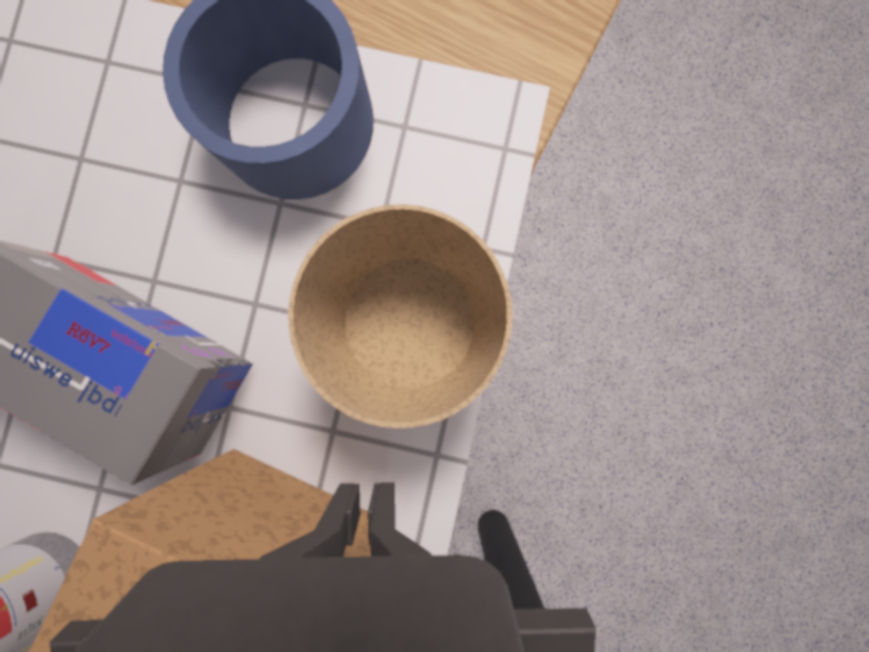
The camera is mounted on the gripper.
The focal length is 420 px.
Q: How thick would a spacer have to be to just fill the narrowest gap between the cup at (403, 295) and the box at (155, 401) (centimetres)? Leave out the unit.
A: 4.5
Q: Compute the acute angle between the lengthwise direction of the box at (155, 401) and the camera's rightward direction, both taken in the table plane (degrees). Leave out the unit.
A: 29
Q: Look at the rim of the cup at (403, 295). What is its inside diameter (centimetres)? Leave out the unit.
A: 8.7
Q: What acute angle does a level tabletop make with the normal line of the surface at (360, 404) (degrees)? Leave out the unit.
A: 4
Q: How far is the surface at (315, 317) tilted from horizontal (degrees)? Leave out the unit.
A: 84
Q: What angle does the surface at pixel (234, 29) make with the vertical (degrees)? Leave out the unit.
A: 0
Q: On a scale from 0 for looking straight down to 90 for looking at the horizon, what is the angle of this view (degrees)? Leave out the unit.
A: 3
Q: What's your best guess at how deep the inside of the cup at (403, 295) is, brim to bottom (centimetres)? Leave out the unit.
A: 6.0
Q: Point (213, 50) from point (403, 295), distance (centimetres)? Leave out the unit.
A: 15.7
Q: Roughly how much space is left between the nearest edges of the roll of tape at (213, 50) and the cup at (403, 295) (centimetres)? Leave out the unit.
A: 4.4
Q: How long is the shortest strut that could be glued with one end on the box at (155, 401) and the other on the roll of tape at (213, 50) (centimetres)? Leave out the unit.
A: 8.6
